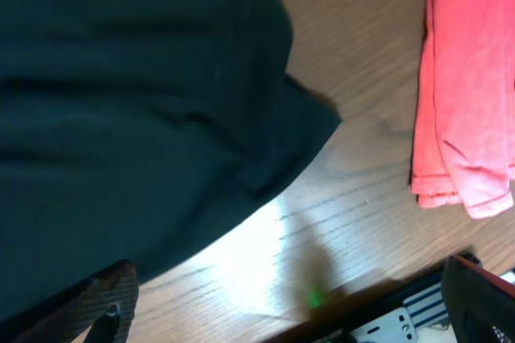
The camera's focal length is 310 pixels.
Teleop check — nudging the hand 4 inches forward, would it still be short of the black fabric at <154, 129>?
yep
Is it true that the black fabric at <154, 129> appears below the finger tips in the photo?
nope
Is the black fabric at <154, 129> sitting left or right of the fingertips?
left
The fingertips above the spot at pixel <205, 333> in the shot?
yep
